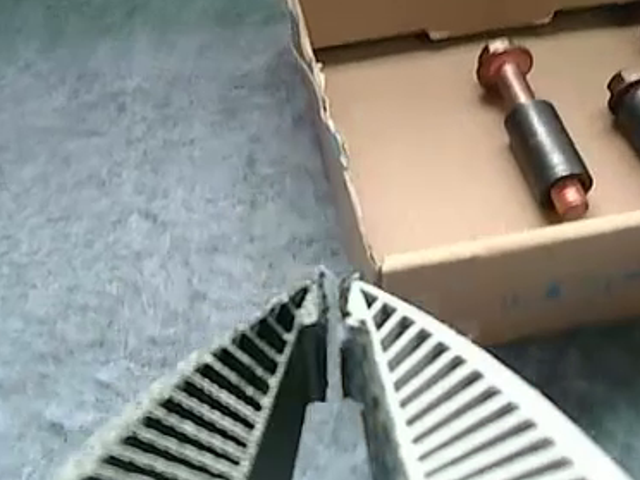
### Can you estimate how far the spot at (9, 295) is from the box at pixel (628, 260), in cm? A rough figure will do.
roughly 18 centimeters

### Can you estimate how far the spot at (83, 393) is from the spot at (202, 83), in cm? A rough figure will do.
roughly 13 centimeters

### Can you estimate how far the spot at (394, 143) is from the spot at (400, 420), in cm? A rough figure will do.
roughly 18 centimeters

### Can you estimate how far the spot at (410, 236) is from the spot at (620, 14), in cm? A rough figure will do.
roughly 14 centimeters

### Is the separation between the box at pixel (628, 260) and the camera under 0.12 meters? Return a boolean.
false

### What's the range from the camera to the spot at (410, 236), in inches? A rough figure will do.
roughly 10 inches

